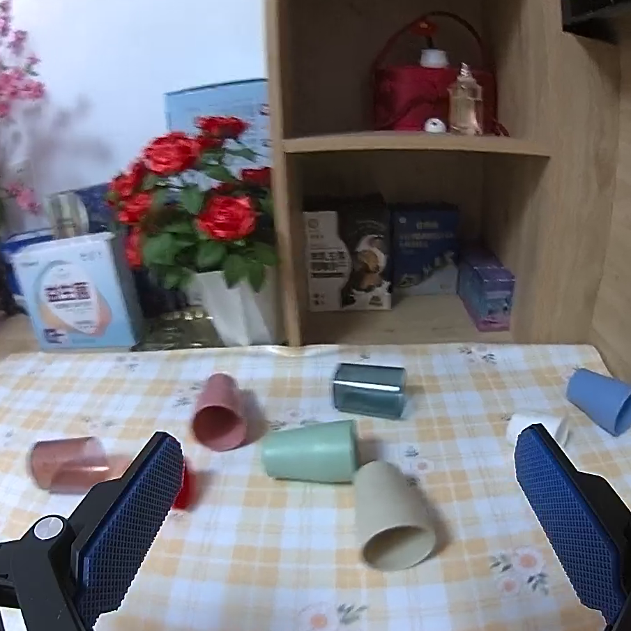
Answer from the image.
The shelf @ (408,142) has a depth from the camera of 22.9 inches.
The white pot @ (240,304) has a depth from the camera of 27.6 inches.
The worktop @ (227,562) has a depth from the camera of 15.0 inches.
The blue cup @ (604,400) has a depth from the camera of 20.0 inches.
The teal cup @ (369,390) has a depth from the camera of 22.4 inches.
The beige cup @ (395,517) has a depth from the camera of 14.0 inches.
